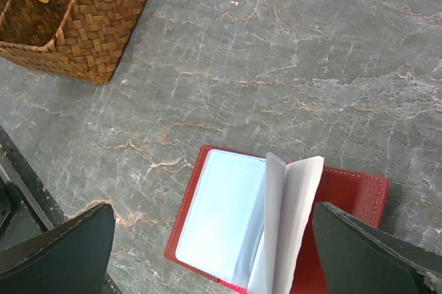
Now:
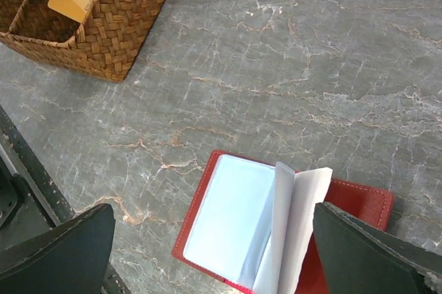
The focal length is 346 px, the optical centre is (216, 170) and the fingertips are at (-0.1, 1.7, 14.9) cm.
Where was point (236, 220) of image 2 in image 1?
[228, 217]
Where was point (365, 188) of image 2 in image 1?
[359, 175]
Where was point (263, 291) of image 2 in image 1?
[258, 290]
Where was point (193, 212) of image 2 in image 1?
[184, 211]
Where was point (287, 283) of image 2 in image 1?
[282, 281]
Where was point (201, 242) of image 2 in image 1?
[193, 242]
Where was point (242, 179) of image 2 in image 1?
[232, 174]
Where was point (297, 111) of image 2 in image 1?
[287, 100]
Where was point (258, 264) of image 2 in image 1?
[251, 262]
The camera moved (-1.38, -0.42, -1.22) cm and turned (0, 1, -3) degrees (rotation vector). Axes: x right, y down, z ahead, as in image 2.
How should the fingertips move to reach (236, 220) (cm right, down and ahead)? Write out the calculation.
Same point in image 1: (228, 217)
Lens distortion: small
Without the rotation = (228, 217) rotated by (0, -1, 3) degrees = (219, 217)
Shift in x = 219 − 236 = -17 px
Pixels from centre = 219 − 216 = 3 px
Depth = (focal length × move right − pixels from centre × move ahead) ÷ shift = (346 × (-1.38) − 3 × (-1.22)) ÷ (-17) = (-477.48 − (-3.66)) ÷ (-17) = -473.82 ÷ (-17) = 27.9 cm
Right of the camera = (x − centre x) × depth ÷ focal length = (236 − 216) × 27.9 ÷ 346 = 1.6 cm
Down from the camera = (y − centre y) × depth ÷ focal length = (220 − 170) × 27.9 ÷ 346 = 4.0 cm
Offset = (right, down, depth) − fingertips = (1.6, 4.0, 27.9) − (-0.1, 1.7, 14.9) = (1.7, 2.3, 13.0) cm
Between the fingers? no
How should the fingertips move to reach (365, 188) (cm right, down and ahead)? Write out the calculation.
Same point in image 1: (359, 175)
Lens distortion: small, but the point shifts too little to triangulate reliably
Estimated depth ≈ 23.2 cm
Right of the camera = (x − centre x) × depth ÷ focal length = (365 − 216) × 23.2 ÷ 346 = 10.0 cm
Down from the camera = (y − centre y) × depth ÷ focal length = (188 − 170) × 23.2 ÷ 346 = 1.2 cm
Offset = (right, down, depth) − fingertips = (10.0, 1.2, 23.2) − (-0.1, 1.7, 14.9) = (10.1, -0.5, 8.3) cm
Between the fingers? no
